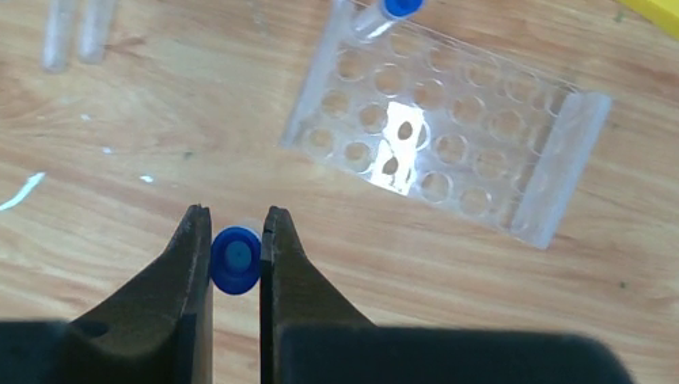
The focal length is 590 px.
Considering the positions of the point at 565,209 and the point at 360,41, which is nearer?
the point at 360,41

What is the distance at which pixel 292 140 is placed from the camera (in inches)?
11.93

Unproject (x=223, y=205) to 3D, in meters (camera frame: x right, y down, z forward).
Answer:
(-0.062, 0.007, 0.308)

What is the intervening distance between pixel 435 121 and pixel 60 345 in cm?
27.7

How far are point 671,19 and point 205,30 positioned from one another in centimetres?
22.6

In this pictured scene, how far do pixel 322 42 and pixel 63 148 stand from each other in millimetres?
150

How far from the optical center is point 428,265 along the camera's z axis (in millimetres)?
317

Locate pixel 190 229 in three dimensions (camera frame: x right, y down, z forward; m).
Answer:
(-0.032, 0.008, 0.122)

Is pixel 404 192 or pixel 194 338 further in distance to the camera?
pixel 404 192

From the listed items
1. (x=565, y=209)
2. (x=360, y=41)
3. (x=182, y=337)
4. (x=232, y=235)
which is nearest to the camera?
(x=182, y=337)

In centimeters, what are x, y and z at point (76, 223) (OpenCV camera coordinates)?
(-14.4, 1.7, 30.6)

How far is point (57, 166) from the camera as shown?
0.301 metres

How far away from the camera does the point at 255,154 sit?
0.997 ft

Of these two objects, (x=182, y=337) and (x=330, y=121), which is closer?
(x=182, y=337)

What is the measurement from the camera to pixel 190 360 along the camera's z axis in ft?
0.285

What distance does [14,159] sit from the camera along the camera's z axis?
11.77 inches

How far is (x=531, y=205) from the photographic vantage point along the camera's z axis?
0.312m

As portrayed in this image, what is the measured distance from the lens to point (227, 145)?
30.3 centimetres

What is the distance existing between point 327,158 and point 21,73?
0.171m

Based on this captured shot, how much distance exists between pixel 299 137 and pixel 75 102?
0.122 meters

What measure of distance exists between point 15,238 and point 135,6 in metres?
0.144

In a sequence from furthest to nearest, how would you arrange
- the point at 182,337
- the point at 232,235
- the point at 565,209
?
the point at 565,209, the point at 232,235, the point at 182,337

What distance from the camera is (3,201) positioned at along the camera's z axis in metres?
0.303
